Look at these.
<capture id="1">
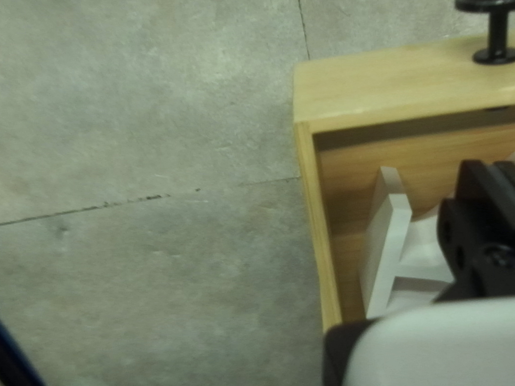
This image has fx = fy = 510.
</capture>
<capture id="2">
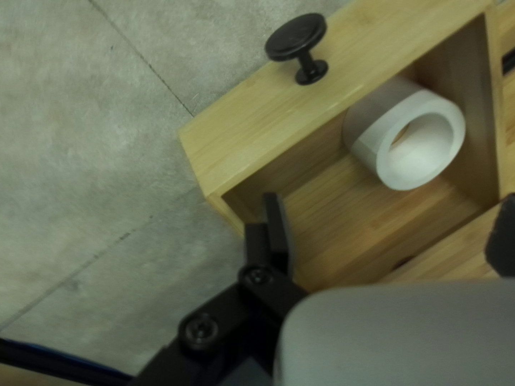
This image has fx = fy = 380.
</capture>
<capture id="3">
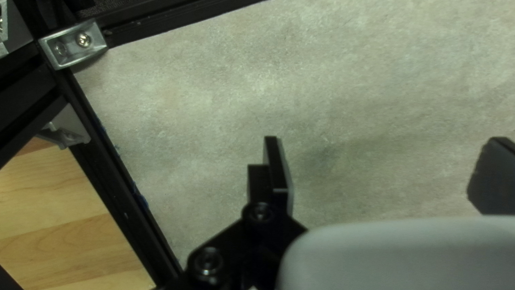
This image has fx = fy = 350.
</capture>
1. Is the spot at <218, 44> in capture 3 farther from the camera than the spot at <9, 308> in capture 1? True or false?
false
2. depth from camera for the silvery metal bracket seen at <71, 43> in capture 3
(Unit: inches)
about 8.1 inches
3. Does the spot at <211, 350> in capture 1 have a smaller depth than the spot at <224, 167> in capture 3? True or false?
false
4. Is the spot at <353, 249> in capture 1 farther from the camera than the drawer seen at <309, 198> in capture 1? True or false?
true
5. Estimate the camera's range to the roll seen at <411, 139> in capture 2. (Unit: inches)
about 11.1 inches
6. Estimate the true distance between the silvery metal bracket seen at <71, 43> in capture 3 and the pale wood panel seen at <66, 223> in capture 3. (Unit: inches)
about 6.4 inches
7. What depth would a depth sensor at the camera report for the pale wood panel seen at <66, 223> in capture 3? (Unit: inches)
about 11.4 inches
